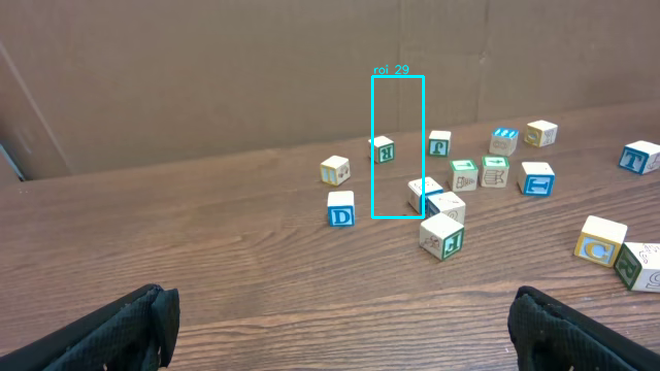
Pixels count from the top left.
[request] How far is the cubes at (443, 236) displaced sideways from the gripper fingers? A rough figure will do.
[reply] Close to 0.11 meters to the right.
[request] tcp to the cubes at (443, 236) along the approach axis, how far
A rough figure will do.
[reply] Roughly 0.20 meters ahead of the tips.
